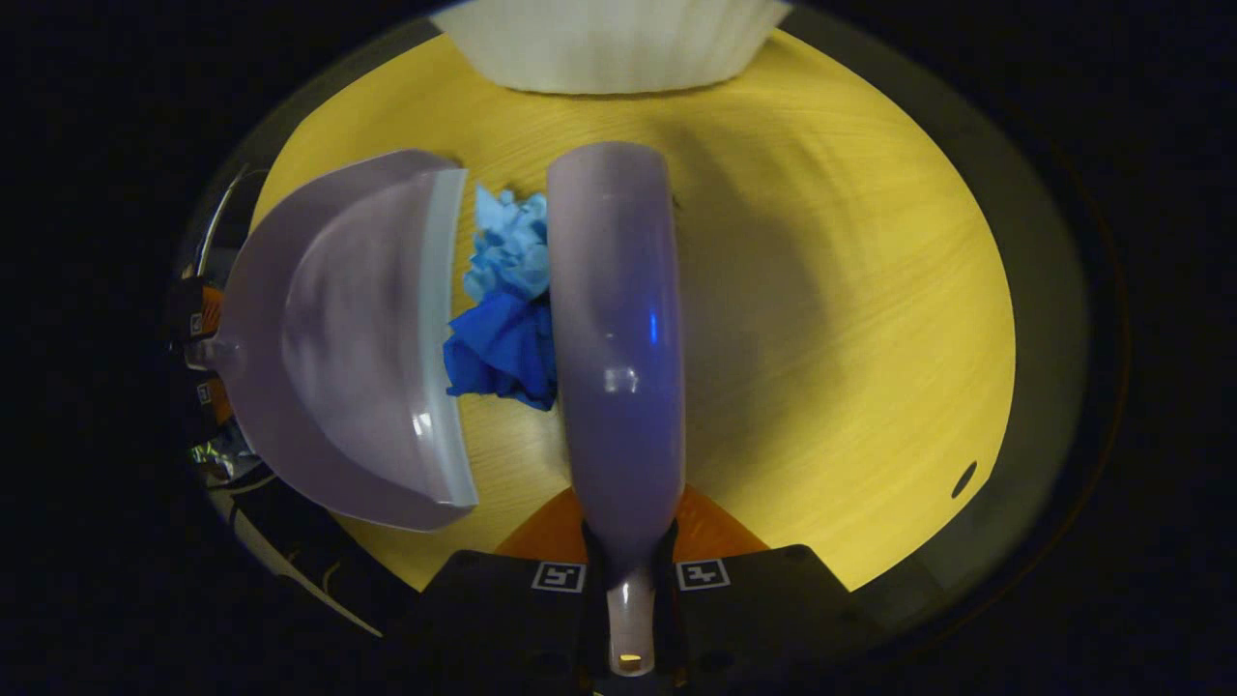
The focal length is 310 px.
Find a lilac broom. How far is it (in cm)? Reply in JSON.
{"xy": [618, 329], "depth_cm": 8.7}
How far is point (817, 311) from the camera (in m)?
0.138
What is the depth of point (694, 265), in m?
0.138
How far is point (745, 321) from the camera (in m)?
0.141
